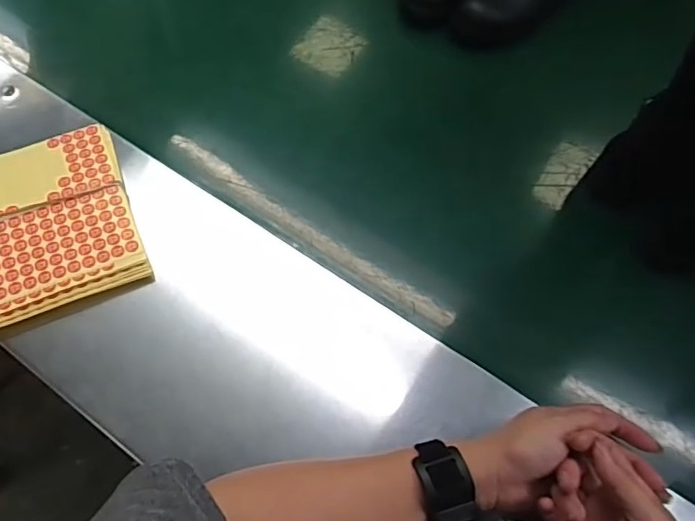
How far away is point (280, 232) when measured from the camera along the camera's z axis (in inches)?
22.52

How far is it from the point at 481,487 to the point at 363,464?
8.9 cm

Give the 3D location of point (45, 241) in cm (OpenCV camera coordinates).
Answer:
(-29.1, -1.8, 50.2)

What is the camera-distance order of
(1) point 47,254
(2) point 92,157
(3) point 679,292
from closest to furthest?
(1) point 47,254
(2) point 92,157
(3) point 679,292

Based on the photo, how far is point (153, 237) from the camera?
5.579 feet

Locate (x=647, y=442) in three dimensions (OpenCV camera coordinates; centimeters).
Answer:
(22.8, 14.2, 46.5)

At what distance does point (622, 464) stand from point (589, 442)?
29 millimetres

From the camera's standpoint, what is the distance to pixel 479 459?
426 mm

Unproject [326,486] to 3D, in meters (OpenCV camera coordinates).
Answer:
(-0.017, 0.163, 0.399)

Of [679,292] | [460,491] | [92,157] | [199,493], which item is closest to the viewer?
[199,493]

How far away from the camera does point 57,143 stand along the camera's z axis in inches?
21.85

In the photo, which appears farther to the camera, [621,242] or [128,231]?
[621,242]

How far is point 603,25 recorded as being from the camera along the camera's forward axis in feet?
2.70

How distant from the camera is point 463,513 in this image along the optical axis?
0.41 metres

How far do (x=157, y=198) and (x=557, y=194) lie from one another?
1.28 m

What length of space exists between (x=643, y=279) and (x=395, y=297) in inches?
12.79

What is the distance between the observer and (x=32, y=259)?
0.49m

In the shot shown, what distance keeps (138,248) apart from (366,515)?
0.31 meters

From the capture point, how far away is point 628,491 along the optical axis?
415 mm

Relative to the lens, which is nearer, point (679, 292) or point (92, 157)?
point (92, 157)

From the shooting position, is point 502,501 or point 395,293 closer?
point 502,501

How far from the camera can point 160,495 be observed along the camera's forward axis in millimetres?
315

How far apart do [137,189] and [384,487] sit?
4.745 feet
